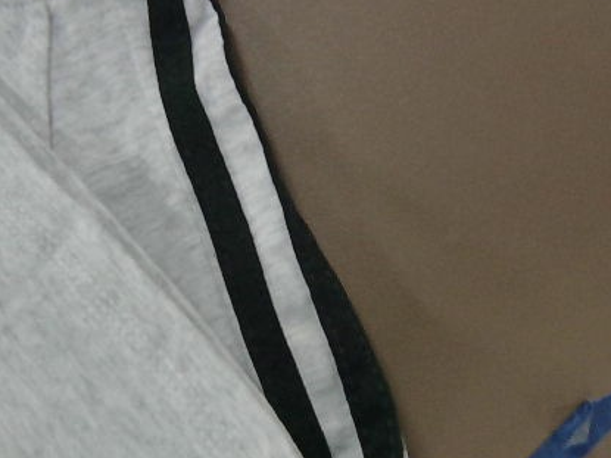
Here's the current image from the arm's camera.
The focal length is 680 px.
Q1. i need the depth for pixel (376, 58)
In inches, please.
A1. Somewhere near 8 inches.

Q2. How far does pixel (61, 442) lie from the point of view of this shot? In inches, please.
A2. It's roughly 7 inches from the lens.

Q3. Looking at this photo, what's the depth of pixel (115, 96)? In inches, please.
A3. Close to 8 inches.

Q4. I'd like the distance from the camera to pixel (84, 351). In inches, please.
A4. Looks like 7 inches.

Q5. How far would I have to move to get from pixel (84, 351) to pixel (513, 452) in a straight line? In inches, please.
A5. That's roughly 5 inches.

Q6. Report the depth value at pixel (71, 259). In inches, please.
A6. 7 inches from the camera.

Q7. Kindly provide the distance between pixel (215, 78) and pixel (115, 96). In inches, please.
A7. That's roughly 1 inch.

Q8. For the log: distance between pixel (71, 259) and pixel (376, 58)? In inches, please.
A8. ~4 inches

